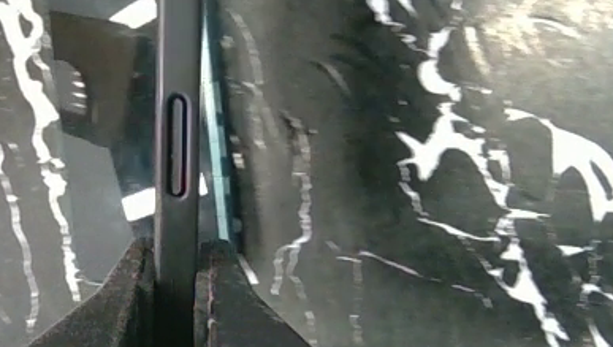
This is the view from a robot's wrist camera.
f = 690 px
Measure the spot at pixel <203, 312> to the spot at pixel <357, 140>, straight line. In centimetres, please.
10.9 centimetres

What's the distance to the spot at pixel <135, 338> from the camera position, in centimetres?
8.8 centimetres

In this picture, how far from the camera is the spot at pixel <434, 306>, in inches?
7.8 inches

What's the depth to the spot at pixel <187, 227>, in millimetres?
118 millimetres

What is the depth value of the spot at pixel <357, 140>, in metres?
0.204 metres

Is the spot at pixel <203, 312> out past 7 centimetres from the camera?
Yes

